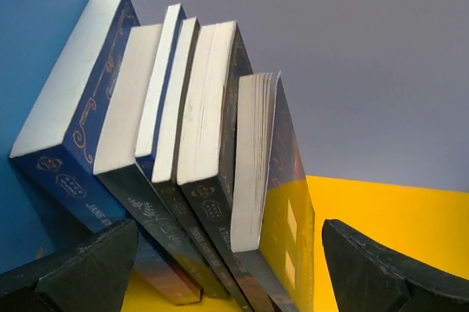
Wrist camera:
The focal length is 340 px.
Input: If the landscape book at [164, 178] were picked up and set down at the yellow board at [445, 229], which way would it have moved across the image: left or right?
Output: right
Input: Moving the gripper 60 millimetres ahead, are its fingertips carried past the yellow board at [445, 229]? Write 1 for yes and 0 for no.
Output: 0
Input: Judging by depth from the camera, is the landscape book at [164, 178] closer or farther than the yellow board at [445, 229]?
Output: closer
